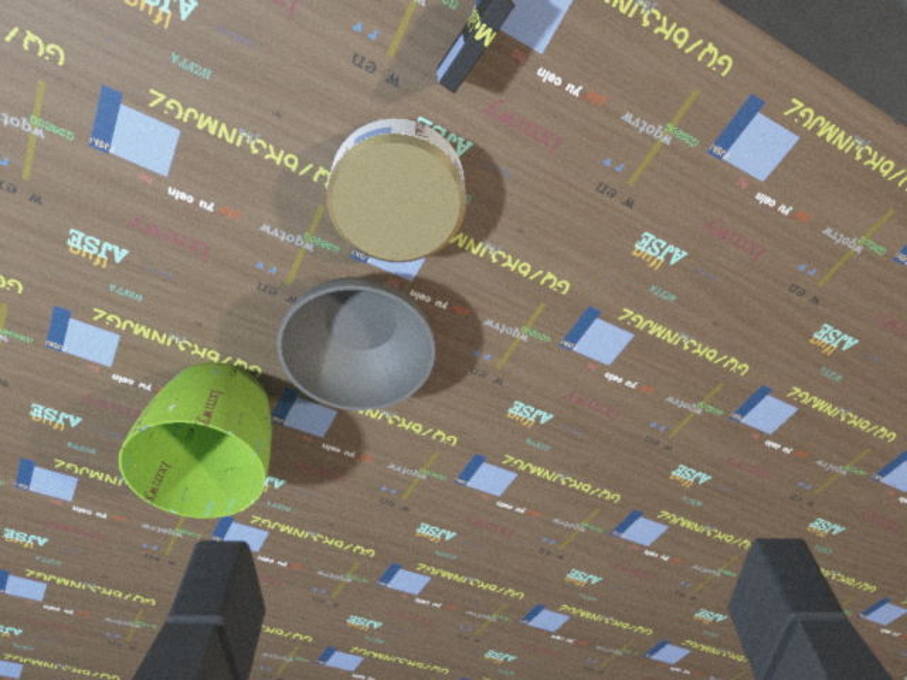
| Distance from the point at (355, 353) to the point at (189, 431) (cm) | 15.8 |
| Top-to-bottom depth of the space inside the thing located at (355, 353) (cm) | 3.7 |
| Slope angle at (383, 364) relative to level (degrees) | 41 |
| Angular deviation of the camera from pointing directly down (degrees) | 37 |
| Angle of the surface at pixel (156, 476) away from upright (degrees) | 5 |
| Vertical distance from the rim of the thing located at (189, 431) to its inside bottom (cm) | 7.7 |
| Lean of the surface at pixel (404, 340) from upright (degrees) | 52 |
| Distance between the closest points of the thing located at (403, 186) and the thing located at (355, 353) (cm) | 1.6 |
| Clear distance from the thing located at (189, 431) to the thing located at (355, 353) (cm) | 3.8 |
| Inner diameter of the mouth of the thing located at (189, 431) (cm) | 9.7 |
